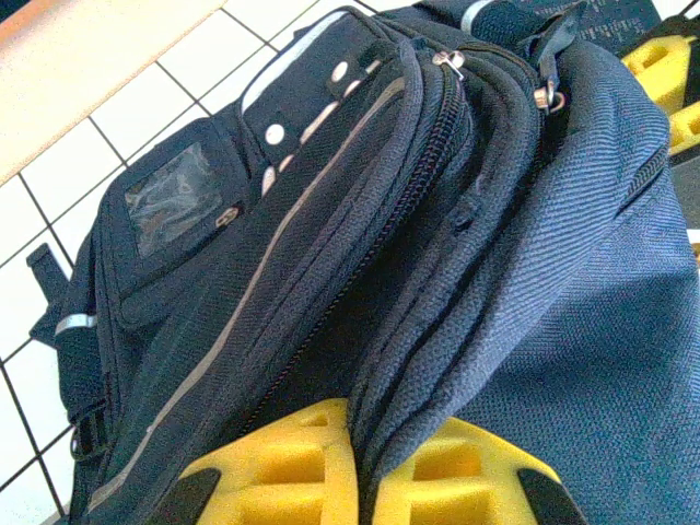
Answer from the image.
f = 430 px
- What's the camera's distance to the surface at [415, 412]?
- 7 cm
- What's the camera's distance to the surface at [438, 419]?
- 7 cm
- What's the camera's distance to the surface at [656, 398]?
- 10 cm
- What's the camera's distance to the surface at [381, 391]?
- 7 cm
- What's the camera's distance to the surface at [695, 362]?
- 10 cm
